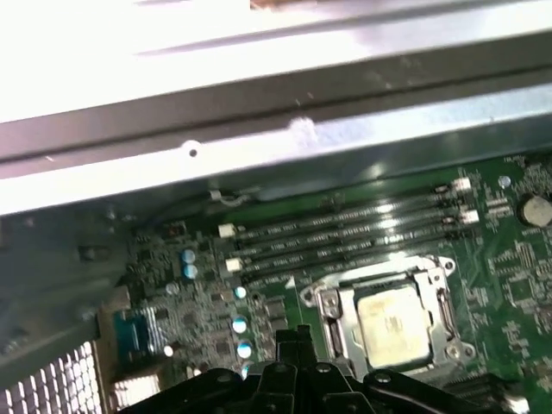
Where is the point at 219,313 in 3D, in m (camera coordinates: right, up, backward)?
(-0.034, -0.064, -0.212)

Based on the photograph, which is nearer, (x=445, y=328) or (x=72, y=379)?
(x=72, y=379)

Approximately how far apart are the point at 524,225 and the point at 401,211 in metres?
0.086

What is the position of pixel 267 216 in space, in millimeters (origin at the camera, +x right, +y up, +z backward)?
(-4, -4, -217)

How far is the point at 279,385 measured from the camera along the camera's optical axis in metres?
0.099

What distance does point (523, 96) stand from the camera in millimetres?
75

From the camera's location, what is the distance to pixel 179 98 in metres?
0.070

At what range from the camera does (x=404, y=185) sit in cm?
22.3

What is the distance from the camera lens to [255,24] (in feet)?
0.829

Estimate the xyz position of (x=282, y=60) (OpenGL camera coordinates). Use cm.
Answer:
(0.6, 11.0, -25.1)

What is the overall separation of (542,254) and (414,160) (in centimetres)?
12.4

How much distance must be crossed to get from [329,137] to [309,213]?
5.85 inches

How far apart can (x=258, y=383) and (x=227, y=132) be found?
0.079 metres

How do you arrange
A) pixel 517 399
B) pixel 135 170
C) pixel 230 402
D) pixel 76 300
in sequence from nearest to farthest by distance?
pixel 135 170 → pixel 230 402 → pixel 76 300 → pixel 517 399

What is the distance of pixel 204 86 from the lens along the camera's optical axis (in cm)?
7.0

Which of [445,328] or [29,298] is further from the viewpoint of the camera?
[445,328]

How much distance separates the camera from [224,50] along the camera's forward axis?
0.819 feet

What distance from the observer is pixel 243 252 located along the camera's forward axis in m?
0.211

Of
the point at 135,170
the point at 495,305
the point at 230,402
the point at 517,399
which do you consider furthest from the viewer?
the point at 495,305

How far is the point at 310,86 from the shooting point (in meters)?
0.071

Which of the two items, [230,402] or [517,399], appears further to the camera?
[517,399]

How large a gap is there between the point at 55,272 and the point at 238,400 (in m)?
0.074

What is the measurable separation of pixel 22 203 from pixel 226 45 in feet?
0.717
